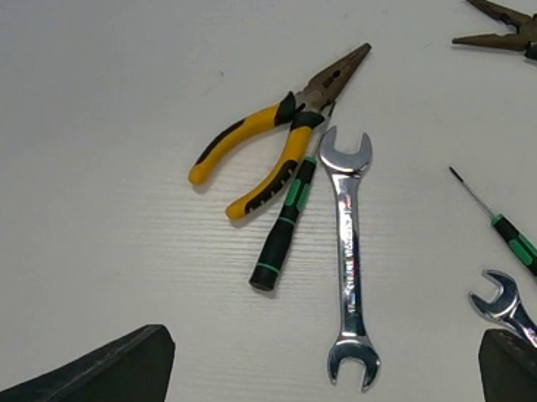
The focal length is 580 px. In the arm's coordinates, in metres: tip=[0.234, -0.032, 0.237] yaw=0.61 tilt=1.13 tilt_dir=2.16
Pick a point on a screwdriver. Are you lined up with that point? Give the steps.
Screwdriver: at (282, 225)
Going straight down, the gripper lands at: (319, 386)
Error right in the picture ≈ -0.027 m
Error up in the picture ≈ 0.104 m
Picture right, in the arm's axes = (cos(yaw), sin(yaw)) = (cos(0.61), sin(0.61)) = (0.820, 0.573)
Picture up, in the arm's axes = (-sin(yaw), cos(yaw)) = (-0.573, 0.820)
Move = error right × picture right + error up × picture up = -0.027 × (0.820, 0.573) + 0.104 × (-0.573, 0.820) = (-0.082, 0.070) m
New position = tip + move = (0.234, -0.032) + (-0.082, 0.070) = (0.152, 0.038) m
Length of the move = √((-0.082)² + 0.070²) = 0.108 m
Lined up (within 0.02 m)? 0.108 ≥ 0.02, so no
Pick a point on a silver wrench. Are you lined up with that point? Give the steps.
Silver wrench: at (349, 258)
Going straight down, the gripper lands at: (319, 386)
Error right in the picture ≈ 0.019 m
Error up in the picture ≈ 0.084 m
Picture right, in the arm's axes = (cos(yaw), sin(yaw)) = (cos(0.61), sin(0.61)) = (0.820, 0.573)
Picture up, in the arm's axes = (-sin(yaw), cos(yaw)) = (-0.573, 0.820)
Move = error right × picture right + error up × picture up = 0.019 × (0.820, 0.573) + 0.084 × (-0.573, 0.820) = (-0.033, 0.080) m
New position = tip + move = (0.234, -0.032) + (-0.033, 0.080) = (0.201, 0.048) m
Length of the move = √((-0.033)² + 0.080²) = 0.087 m
Lined up (within 0.02 m)? 0.087 ≥ 0.02, so no
